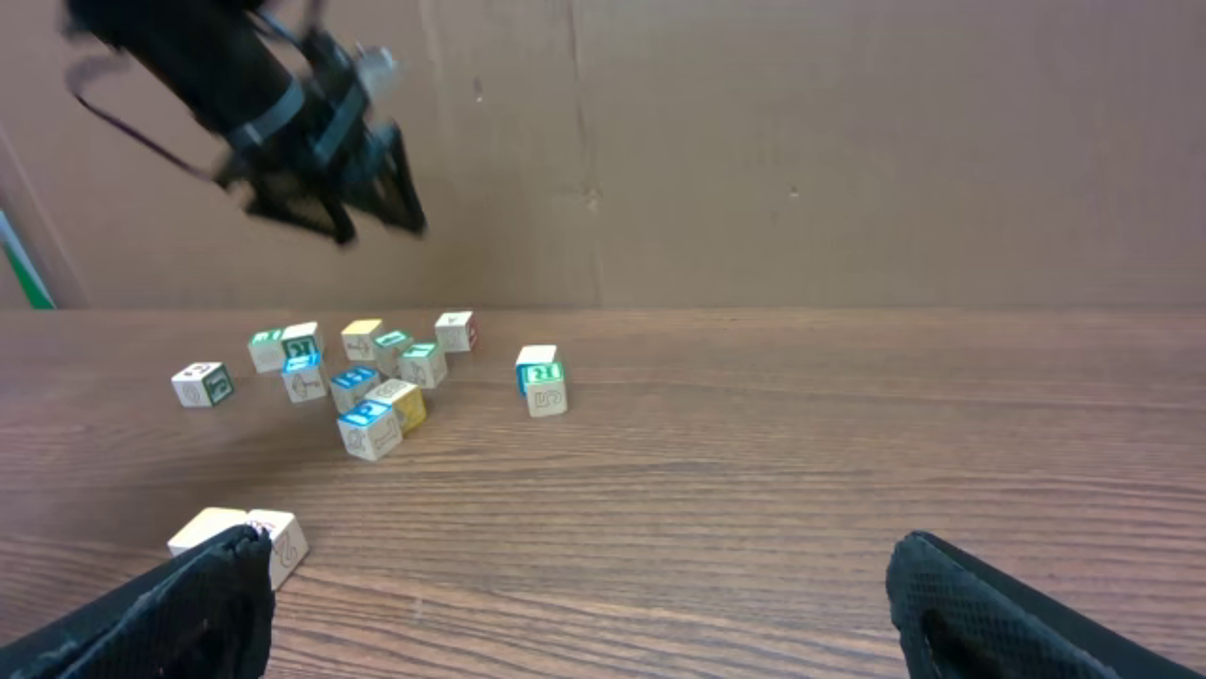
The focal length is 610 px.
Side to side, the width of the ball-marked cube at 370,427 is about 3.9 cm.
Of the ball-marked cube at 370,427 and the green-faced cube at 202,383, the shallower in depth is the ball-marked cube.
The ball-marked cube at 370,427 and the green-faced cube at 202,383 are 20.9 cm apart.
